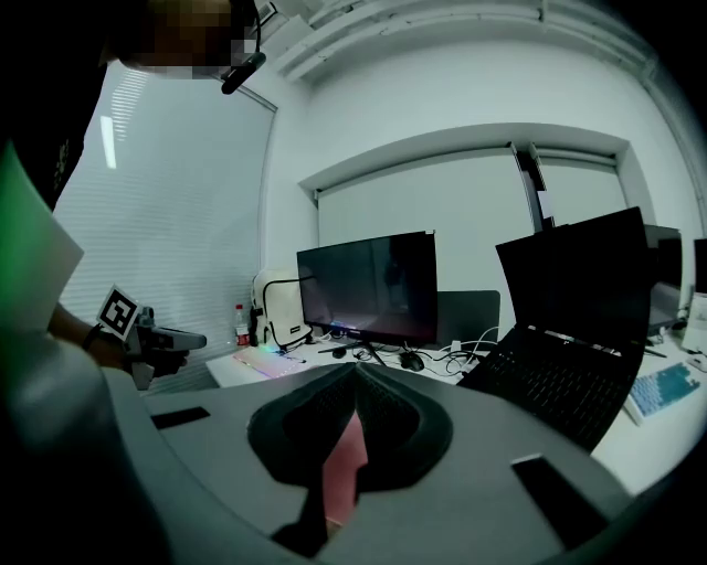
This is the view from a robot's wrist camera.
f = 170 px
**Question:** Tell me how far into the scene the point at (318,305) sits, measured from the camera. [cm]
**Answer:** Roughly 74.7 cm.

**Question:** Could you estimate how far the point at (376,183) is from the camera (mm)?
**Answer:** Approximately 937 mm.

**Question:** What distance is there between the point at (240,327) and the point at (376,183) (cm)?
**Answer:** Around 109.0 cm, point to point.

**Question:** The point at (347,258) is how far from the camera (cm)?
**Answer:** Maybe 63.8 cm.

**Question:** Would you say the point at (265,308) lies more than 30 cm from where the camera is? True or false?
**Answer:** True.

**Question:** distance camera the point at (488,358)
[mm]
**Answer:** Depth: 363 mm.

